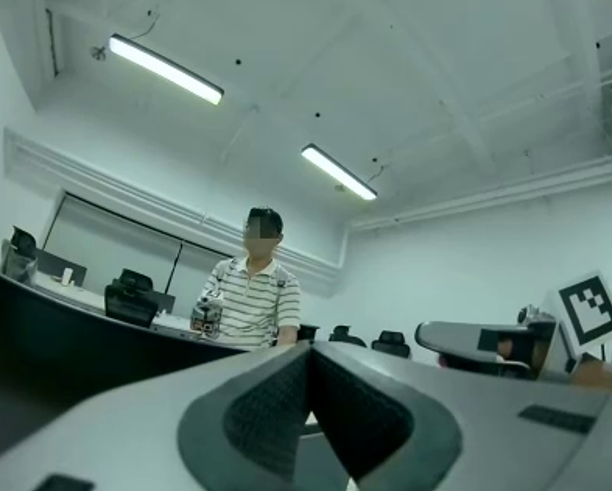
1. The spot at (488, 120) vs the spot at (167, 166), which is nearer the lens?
spot at (488, 120)
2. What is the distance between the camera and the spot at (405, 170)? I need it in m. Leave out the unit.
3.16
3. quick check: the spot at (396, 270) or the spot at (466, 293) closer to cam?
spot at (466, 293)
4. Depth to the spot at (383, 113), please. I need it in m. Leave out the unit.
2.35
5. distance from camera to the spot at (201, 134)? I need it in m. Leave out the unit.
3.15
